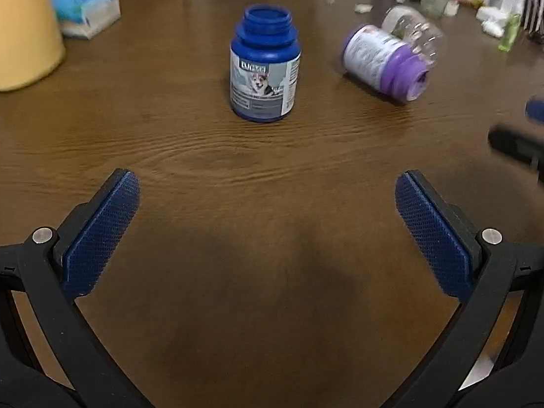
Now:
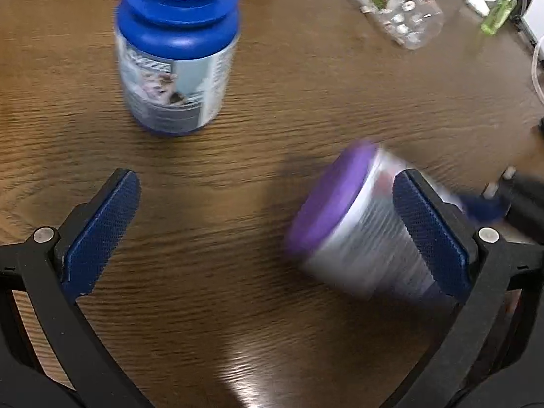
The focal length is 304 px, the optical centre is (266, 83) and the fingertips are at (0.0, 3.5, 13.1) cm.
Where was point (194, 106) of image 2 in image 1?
[279, 96]
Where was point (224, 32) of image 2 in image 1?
[293, 50]
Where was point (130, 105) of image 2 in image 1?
[237, 103]
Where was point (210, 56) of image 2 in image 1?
[287, 62]
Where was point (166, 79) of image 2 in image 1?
[263, 77]
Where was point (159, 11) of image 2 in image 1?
[256, 38]
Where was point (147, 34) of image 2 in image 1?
[250, 52]
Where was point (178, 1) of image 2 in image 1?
[266, 33]
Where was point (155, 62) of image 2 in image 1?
[257, 66]
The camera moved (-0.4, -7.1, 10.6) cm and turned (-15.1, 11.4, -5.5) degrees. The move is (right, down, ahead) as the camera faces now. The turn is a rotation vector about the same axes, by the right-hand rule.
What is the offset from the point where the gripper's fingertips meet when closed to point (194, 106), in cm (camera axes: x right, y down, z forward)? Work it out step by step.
Same point in image 1: (279, 96)
Lens distortion: small
With the camera's turn undone = (279, 96) rotated by (15.1, -11.4, 5.5) degrees = (220, 13)
Disparity in y = 13 − 106 = -93 px
Pixels from centre = 13 − 83 = -70 px
Depth = (focal length × move down − pixels from centre × move ahead) ÷ disparity = (304 × (-7.1) − (-70) × 10.6) ÷ (-93) = (-2158.4 − (-742)) ÷ (-93) = -1416.4 ÷ (-93) = 15.2 cm
Right of the camera = (x − centre x) × depth ÷ focal length = (194 − 266) × 15.2 ÷ 304 = -3.6 cm
Down from the camera = (y − centre y) × depth ÷ focal length = (106 − 83) × 15.2 ÷ 304 = 1.1 cm
From the fingertips = (right, down, depth) − fingertips = (-3.6, 1.1, 15.2) − (0.0, 3.5, 13.1) = (-3.6, -2.4, 2.1) cm
Is that point where the fingertips would close? no
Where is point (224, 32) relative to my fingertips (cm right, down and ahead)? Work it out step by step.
Same point in image 1: (293, 50)
Lens distortion: small
With the camera's turn undone = (293, 50) rotated by (15.1, -11.4, 5.5) degrees = (239, -36)
Disparity in y = -36 − 32 = -68 px
Pixels from centre = -36 − 83 = -119 px
Depth = (focal length × move down − pixels from centre × move ahead) ÷ disparity = (304 × (-7.1) − (-119) × 10.6) ÷ (-68) = (-2158.4 − (-1261.4)) ÷ (-68) = -897 ÷ (-68) = 13.2 cm
Right of the camera = (x − centre x) × depth ÷ focal length = (224 − 266) × 13.2 ÷ 304 = -1.8 cm
Down from the camera = (y − centre y) × depth ÷ focal length = (32 − 83) × 13.2 ÷ 304 = -2.2 cm
From the fingertips = (right, down, depth) − fingertips = (-1.8, -2.2, 13.2) − (0.0, 3.5, 13.1) = (-1.8, -5.7, 0.1) cm
Is that point where the fingertips would close? no
